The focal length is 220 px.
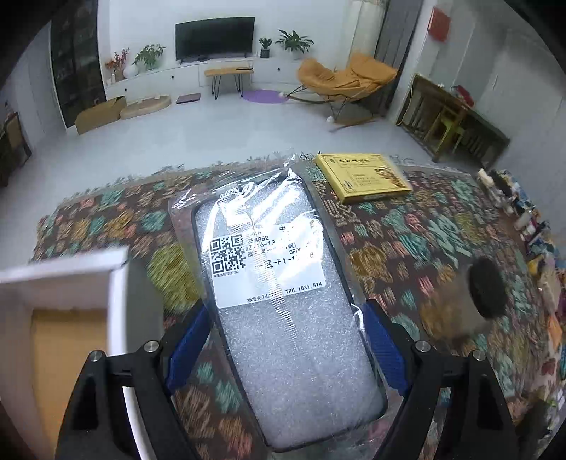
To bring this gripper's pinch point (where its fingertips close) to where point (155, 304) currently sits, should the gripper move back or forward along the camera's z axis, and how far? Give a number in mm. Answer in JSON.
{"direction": "forward", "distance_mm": 84}

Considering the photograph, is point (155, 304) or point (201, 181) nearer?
point (155, 304)

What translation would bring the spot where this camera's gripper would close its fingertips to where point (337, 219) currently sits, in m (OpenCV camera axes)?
(0.085, -0.073, 0.220)

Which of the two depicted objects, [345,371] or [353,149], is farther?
[353,149]

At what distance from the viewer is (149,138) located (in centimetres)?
139.5

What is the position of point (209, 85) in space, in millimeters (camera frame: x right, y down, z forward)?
(-848, -1741, 1847)

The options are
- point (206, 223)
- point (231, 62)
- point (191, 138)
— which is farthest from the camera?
point (231, 62)

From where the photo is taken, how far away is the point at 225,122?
157.1 centimetres

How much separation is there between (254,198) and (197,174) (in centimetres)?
29.4

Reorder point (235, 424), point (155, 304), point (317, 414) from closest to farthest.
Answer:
point (317, 414) → point (235, 424) → point (155, 304)

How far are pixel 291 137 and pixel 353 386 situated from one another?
1675 mm

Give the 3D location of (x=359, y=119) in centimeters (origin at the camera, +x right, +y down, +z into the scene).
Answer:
(73.6, -122.4, 183.1)

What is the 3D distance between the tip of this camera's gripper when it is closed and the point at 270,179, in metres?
0.080

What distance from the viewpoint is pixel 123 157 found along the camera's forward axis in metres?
1.246

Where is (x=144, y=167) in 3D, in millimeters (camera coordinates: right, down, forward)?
(-959, -514, 1196)

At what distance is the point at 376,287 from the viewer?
290mm

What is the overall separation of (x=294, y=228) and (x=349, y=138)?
1.806 metres

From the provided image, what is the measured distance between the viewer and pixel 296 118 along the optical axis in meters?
1.710

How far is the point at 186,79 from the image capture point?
171.0 cm

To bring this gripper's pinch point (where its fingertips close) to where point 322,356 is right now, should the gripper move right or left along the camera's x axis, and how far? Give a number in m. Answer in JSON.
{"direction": "right", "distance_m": 0.019}

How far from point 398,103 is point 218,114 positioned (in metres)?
1.919

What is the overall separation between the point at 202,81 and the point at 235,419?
8.804ft

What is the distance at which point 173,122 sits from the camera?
60.79 inches

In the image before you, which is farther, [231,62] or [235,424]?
[231,62]

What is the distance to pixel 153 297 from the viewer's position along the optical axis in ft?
0.705

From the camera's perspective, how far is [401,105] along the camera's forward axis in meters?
1.813

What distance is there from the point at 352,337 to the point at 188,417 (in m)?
0.212
